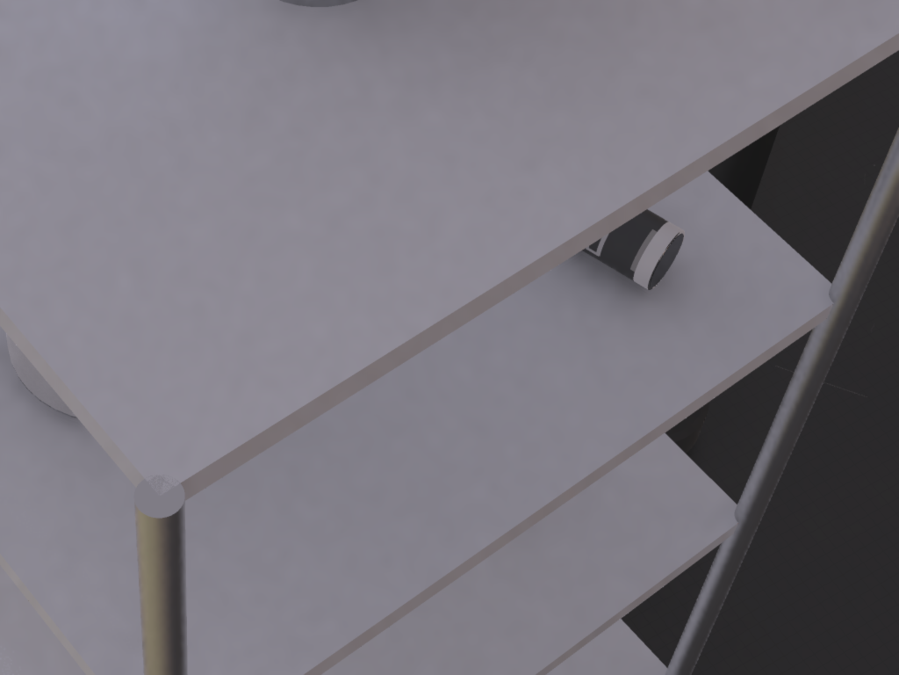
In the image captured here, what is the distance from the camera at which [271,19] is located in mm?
588

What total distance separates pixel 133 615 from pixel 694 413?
27.79 inches

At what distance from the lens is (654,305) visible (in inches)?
29.62

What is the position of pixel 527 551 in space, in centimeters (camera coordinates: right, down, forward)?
(3.4, 9.4, 87.8)

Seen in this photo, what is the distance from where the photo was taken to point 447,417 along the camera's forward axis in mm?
714

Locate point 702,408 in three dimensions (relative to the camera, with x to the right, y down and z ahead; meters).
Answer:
(0.167, 0.047, 1.312)

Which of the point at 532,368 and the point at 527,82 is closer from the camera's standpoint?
the point at 527,82

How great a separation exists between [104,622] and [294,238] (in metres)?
0.18

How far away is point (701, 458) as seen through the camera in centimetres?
133.1

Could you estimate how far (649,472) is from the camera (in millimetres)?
909

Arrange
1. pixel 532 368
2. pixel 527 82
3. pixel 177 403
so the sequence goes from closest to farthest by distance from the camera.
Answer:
pixel 177 403
pixel 527 82
pixel 532 368

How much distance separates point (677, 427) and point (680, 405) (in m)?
0.58

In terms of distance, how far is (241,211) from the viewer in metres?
0.55

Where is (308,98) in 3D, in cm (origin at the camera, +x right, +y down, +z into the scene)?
(-4.0, -6.8, 57.1)

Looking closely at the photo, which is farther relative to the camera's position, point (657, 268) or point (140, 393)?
point (657, 268)

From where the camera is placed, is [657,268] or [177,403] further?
[657,268]

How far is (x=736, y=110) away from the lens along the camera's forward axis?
0.58m

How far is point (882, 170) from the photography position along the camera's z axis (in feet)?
2.31

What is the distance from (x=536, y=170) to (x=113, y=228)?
0.12 m

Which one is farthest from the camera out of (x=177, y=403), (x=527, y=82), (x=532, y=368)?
(x=532, y=368)

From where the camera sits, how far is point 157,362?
51.3cm

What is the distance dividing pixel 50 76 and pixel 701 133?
0.19 m

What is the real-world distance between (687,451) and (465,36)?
30.28 inches
